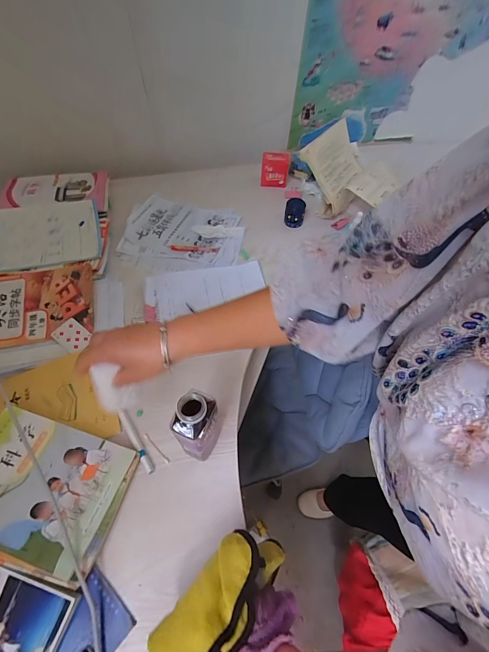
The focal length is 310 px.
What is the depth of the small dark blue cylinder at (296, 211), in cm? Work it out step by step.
Edges: (296, 197), (292, 228)
Actual size ~ 9.2 cm
Size in pixels = sqrt((296 - 292)**2 + (228 - 197)**2) = 31 px
Depth = focal length * actual size / size in pixels = 310 * 9.2 / 31 = 92.0 cm
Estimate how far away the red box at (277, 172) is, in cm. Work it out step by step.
Edges: (275, 151), (275, 187)
Actual size ~ 11.6 cm
Size in pixels = 187 - 151 = 36 px
Depth = focal length * actual size / size in pixels = 310 * 11.6 / 36 = 99.9 cm
